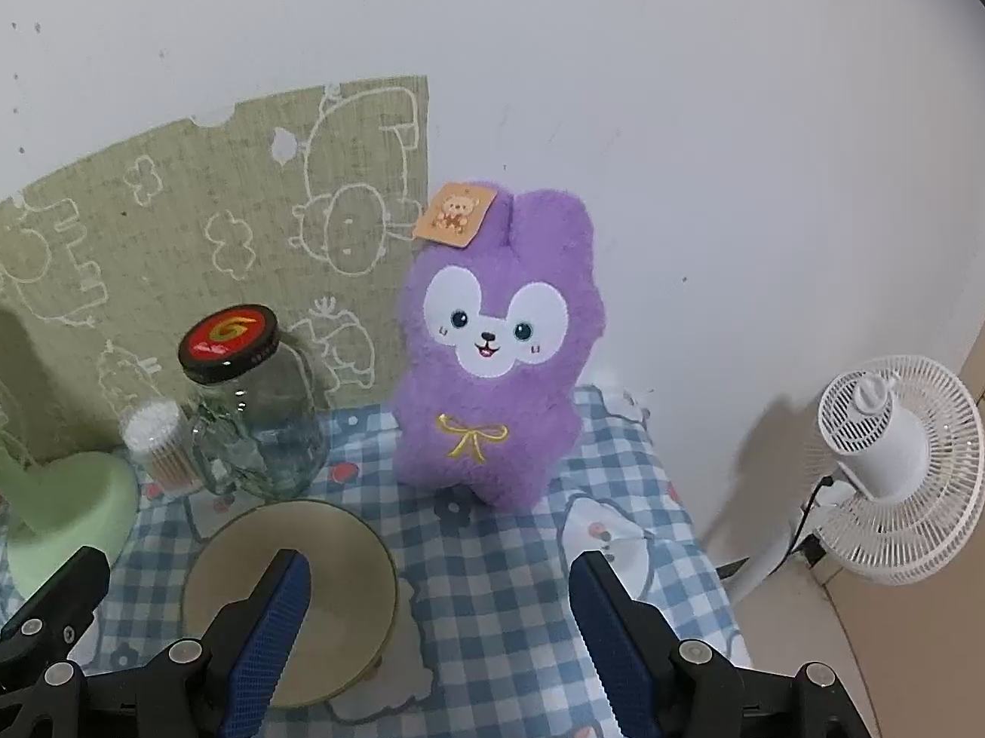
To correct an aim that landed on the purple plush toy when the jar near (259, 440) was the target, which way in the image should it move, left or right? left
Slicing the image top to bottom at a point between the purple plush toy and the jar, would the purple plush toy be in the right or left half? right
